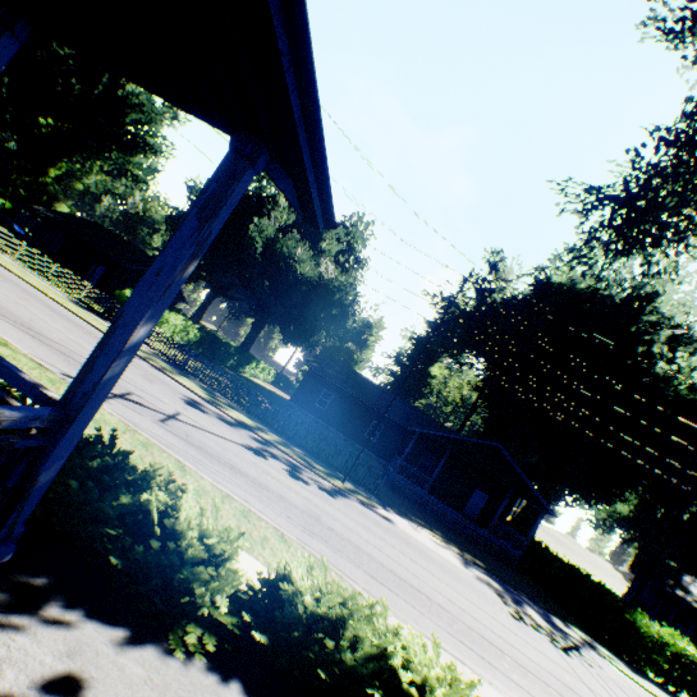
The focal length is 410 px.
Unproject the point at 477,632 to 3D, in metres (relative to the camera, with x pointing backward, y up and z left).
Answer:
(-10.53, -7.39, -3.33)

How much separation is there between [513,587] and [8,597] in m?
22.4

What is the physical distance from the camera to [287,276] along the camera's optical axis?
1608 inches

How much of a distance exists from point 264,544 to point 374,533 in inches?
279

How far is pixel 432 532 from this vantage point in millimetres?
21506

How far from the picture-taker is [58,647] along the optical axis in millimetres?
3391

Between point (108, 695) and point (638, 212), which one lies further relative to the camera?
point (638, 212)

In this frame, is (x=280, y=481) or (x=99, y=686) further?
(x=280, y=481)

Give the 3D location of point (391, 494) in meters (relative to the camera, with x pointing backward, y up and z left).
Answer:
(-26.19, -9.44, -2.74)

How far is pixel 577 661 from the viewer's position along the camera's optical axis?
1391 centimetres

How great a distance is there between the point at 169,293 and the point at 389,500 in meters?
22.2

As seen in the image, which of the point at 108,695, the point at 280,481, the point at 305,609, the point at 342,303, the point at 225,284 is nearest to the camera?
the point at 108,695

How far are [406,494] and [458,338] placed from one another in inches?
1214

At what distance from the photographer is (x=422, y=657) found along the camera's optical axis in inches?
202

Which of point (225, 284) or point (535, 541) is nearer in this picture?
point (535, 541)

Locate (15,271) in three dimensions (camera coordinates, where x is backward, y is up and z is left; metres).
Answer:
(-19.91, 3.83, 16.75)

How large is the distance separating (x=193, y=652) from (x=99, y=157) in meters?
72.3

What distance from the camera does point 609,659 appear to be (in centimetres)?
1717

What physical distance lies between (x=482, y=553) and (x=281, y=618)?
24536mm

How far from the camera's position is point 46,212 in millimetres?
36788

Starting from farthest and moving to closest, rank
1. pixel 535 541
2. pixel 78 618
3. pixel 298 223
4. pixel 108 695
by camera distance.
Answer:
pixel 298 223
pixel 535 541
pixel 78 618
pixel 108 695

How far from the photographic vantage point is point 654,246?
47.1 ft

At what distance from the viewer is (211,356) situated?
36.8m
